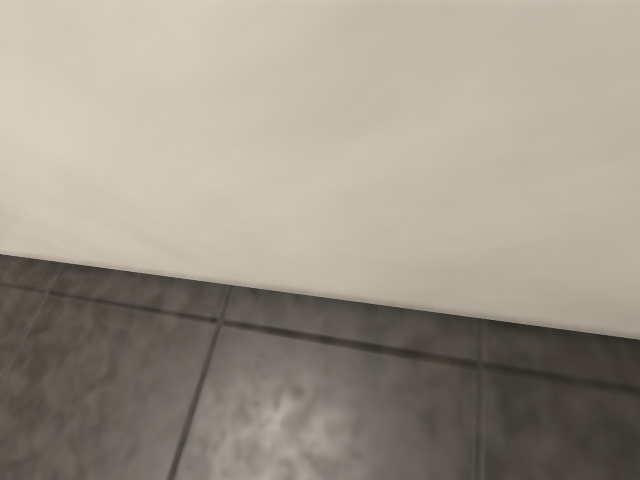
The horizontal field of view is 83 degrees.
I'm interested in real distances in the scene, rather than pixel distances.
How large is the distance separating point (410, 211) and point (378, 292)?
0.261 metres

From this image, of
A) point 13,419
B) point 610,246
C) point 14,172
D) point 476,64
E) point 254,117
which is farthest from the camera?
point 13,419

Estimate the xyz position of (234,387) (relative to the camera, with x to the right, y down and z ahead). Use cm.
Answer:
(-14.7, 25.4, 62.6)

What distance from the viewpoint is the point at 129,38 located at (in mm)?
218

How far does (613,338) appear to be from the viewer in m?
0.531

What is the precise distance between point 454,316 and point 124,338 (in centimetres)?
62.2

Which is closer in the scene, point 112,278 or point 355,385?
point 355,385

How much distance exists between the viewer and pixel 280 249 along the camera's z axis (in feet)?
1.595

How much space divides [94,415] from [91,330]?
0.168 metres

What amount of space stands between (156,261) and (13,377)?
0.406 metres

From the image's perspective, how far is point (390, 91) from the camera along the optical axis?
0.215 metres

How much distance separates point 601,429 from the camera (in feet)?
1.601

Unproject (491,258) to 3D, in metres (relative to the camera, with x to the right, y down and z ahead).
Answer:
(0.181, 0.020, 0.385)

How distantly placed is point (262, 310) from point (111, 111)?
45.8 cm

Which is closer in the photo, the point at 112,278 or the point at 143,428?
the point at 143,428

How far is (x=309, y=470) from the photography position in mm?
546

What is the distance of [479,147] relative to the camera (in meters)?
0.241

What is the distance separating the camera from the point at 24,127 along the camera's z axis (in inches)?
13.19

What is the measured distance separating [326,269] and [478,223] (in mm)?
242

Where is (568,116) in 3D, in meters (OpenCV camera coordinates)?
(0.140, -0.070, 0.205)

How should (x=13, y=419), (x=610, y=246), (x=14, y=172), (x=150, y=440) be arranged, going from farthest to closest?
1. (x=13, y=419)
2. (x=150, y=440)
3. (x=14, y=172)
4. (x=610, y=246)

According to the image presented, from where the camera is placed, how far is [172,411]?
0.633 m

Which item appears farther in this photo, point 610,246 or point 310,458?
point 310,458
